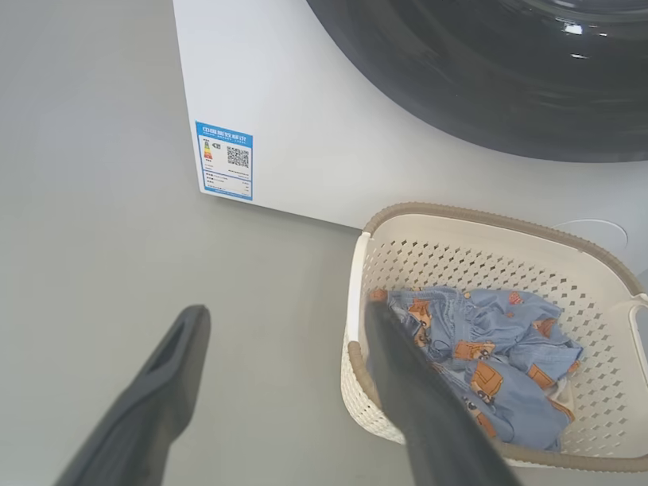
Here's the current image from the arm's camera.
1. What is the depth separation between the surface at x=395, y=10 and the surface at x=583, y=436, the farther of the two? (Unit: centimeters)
10.1 centimetres
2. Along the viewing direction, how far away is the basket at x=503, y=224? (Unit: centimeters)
40.9 centimetres
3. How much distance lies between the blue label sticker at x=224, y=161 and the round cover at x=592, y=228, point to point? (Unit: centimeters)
41.7 centimetres
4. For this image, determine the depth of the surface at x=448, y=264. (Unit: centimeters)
45.2 centimetres
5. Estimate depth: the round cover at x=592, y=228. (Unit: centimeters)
44.6 centimetres
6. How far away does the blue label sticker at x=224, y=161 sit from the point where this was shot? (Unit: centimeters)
44.7 centimetres
